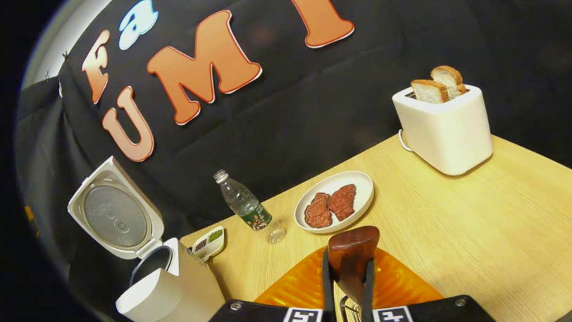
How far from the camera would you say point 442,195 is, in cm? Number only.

32.5

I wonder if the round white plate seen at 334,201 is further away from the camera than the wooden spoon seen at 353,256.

yep

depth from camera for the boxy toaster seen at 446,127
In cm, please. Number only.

28.7

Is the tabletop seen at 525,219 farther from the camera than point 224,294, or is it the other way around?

point 224,294

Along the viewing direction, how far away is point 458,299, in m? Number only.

0.051

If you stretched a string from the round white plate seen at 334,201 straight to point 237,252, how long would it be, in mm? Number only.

307

